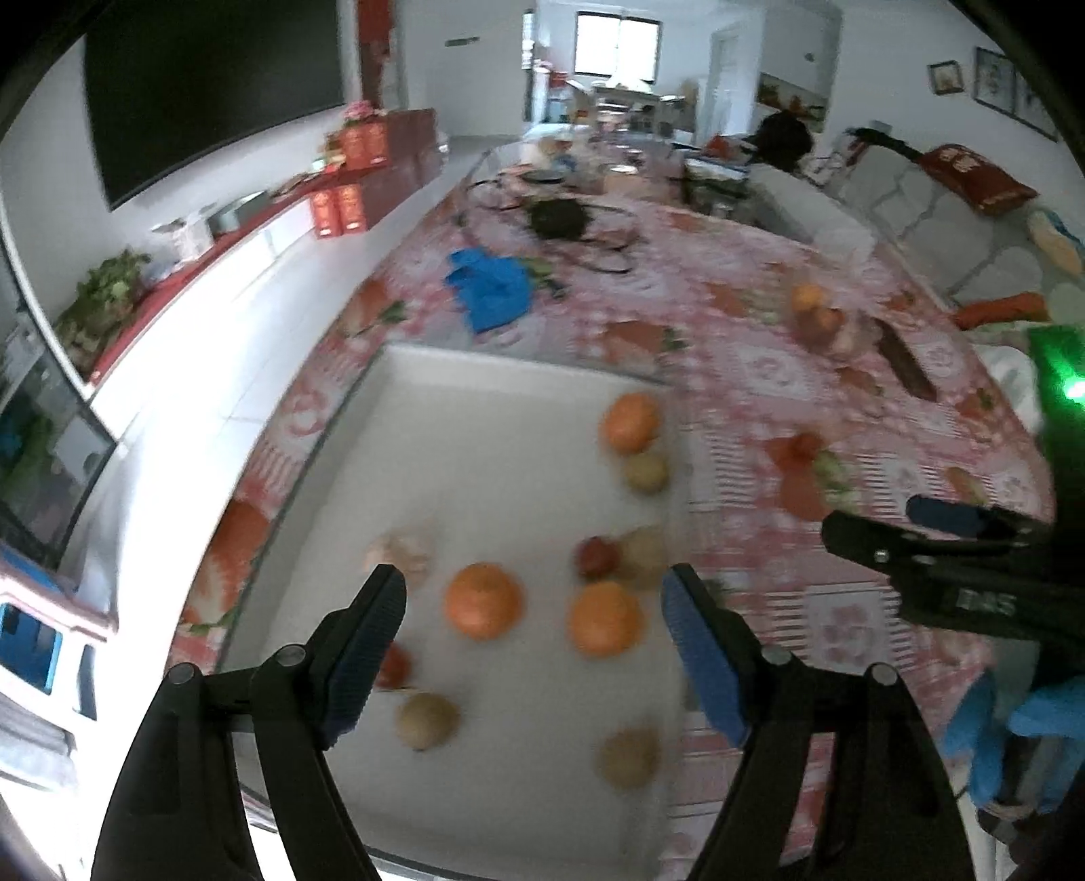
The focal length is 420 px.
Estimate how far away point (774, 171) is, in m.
1.677
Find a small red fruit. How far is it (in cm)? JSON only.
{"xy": [599, 558], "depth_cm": 19.8}
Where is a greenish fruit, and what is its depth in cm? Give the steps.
Location: (646, 470)
Opposite edges: (640, 453), (651, 495)
Span in pixels = sqrt((651 - 640)^2 + (495 - 453)^2) = 43 px
Physical span ≈ 2.5 cm
Depth = focal length * physical span / span in pixels = 420 * 2.5 / 43 = 24.4 cm
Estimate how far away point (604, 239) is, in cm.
48.2
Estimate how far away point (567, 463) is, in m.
0.257
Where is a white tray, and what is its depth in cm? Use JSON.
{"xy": [475, 380], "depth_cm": 29.0}
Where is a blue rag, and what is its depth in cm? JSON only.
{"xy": [491, 289], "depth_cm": 36.6}
